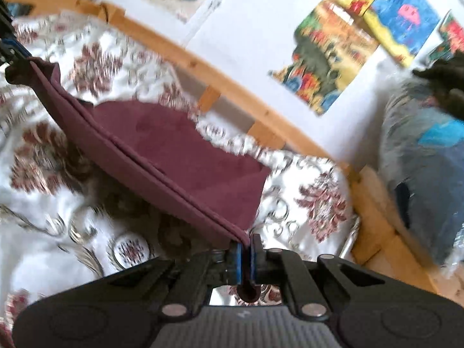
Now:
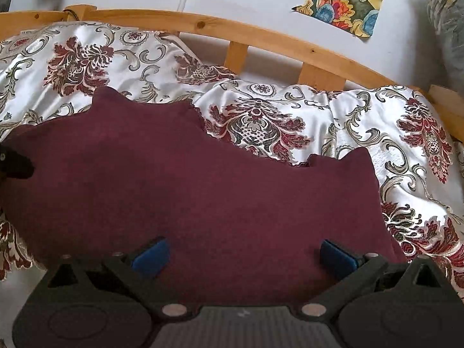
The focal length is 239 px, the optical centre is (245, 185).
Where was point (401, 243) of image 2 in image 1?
hidden
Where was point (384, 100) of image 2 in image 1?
[301, 167]
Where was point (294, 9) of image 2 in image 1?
[270, 72]
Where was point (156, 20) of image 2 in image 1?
[163, 46]
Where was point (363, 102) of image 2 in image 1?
[284, 164]
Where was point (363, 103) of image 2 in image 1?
[283, 165]
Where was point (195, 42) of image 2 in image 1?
[184, 75]
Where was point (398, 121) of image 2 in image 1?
[301, 186]
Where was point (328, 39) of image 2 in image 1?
[287, 106]
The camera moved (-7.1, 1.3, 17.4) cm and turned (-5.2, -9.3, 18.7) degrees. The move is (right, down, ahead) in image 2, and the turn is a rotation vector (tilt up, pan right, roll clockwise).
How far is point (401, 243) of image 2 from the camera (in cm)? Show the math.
In image 1: hidden, so can't triangulate
Estimated depth ≈ 20.4 cm
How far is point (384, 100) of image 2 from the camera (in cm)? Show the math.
In image 1: (301, 167)
Lens distortion: too large to triangulate
Estimated depth ≈ 40.4 cm
